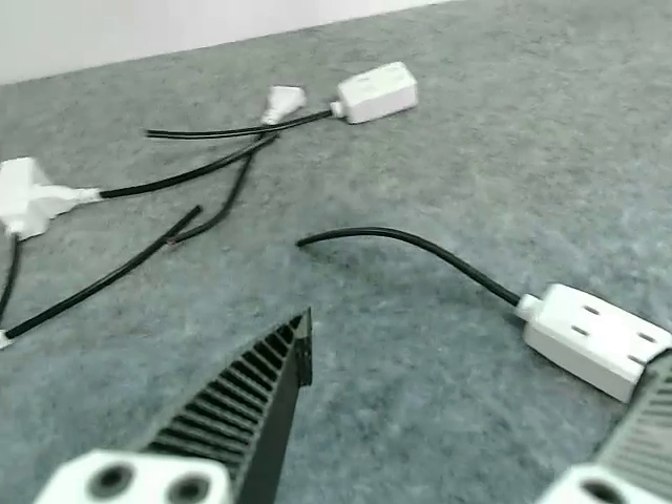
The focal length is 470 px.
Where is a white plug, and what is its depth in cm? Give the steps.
Position in the image: (605, 345)
Edge pixels: (569, 371), (607, 303)
Size in the image = sqrt((607 - 569)^2 + (371 - 303)^2) = 78 px
Actual size: about 3.3 cm
Distance from the camera = focal length * actual size / size in the image = 470 * 3.3 / 78 = 19.9 cm
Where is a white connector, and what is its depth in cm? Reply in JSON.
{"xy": [286, 100], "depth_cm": 33.8}
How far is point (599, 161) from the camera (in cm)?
27.3
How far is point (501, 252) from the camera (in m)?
0.246
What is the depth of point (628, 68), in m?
0.320
